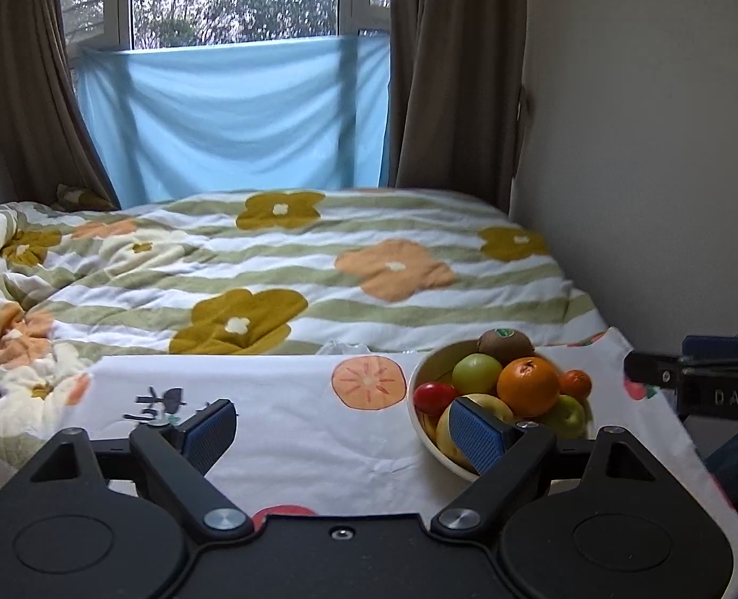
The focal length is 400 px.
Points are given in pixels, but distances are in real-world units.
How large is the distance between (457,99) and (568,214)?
58.5 centimetres

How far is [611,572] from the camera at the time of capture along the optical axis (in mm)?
42

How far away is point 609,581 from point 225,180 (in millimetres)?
1707

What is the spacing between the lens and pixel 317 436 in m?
0.37

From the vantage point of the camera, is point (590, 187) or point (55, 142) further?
point (55, 142)

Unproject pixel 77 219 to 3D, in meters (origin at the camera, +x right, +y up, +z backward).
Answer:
(-1.015, 0.293, -1.104)

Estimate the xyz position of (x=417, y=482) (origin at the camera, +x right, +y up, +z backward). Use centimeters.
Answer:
(4.5, -16.3, -32.9)

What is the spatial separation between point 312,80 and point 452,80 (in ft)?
1.77

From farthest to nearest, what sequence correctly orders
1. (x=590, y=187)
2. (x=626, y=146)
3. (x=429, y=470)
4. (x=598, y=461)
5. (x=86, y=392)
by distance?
(x=590, y=187) → (x=626, y=146) → (x=86, y=392) → (x=429, y=470) → (x=598, y=461)

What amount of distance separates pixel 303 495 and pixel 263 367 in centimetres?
16.9

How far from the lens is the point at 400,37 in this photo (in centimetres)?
122.5

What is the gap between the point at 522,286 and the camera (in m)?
0.92

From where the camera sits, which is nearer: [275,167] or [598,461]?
[598,461]

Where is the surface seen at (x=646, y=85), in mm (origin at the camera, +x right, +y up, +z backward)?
(722, 553, -724)

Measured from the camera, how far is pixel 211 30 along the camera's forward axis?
1197 mm

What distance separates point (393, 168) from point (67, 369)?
4.418 feet

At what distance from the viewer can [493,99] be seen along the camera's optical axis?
134.5 cm

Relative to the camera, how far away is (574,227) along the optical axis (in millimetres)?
1153

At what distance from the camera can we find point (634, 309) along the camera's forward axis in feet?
2.98

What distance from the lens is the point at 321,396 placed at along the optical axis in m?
0.41

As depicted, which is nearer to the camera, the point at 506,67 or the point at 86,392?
the point at 86,392

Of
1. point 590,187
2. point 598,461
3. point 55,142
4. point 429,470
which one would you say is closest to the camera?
point 598,461

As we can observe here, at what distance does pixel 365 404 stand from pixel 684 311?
2.723 ft
